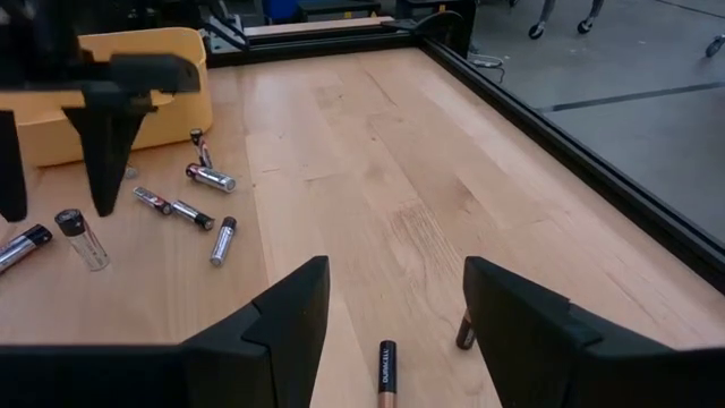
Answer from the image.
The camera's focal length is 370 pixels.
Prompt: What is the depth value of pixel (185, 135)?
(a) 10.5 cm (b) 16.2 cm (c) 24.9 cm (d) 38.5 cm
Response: d

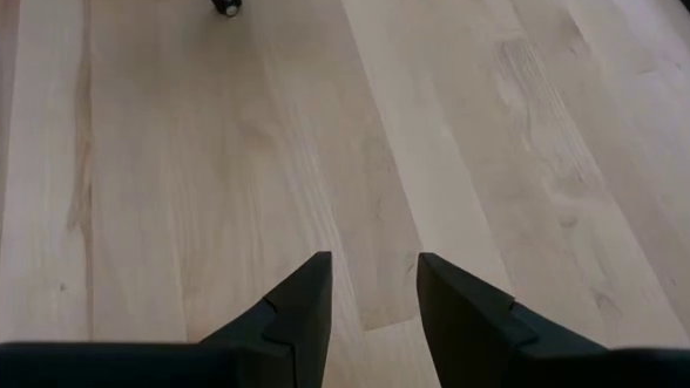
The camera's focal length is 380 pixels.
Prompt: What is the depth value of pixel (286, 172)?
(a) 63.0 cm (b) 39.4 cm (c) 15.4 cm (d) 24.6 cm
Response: d

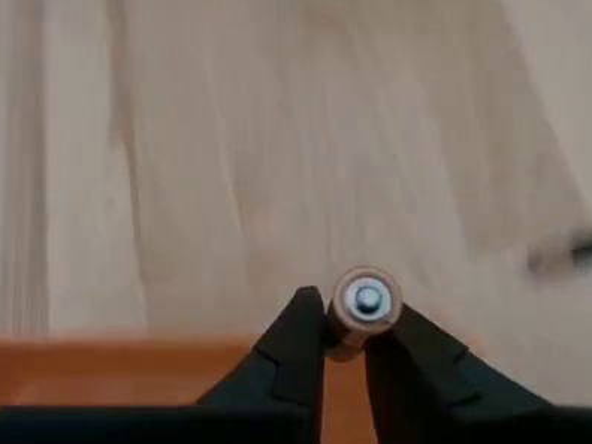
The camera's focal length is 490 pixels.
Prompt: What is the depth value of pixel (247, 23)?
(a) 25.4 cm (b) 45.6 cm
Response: a

